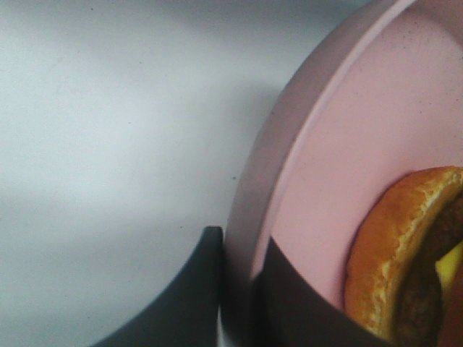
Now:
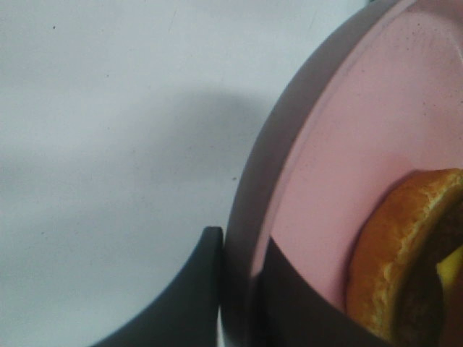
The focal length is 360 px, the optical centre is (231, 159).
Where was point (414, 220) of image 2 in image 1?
moved
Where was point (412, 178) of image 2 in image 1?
moved
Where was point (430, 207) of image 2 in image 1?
moved
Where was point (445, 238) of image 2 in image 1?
moved
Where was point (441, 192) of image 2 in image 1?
moved
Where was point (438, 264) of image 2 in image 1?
moved
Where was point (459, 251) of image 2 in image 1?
moved
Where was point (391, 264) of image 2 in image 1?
moved
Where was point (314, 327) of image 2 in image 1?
on the gripper
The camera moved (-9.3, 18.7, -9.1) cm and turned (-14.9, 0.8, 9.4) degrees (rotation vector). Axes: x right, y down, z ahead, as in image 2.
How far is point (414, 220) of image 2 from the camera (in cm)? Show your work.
Same point in image 1: it moved, so can't triangulate
Depth ≈ 14.0 cm
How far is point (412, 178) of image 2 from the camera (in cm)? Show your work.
Same point in image 1: it moved, so can't triangulate
Depth ≈ 15.5 cm
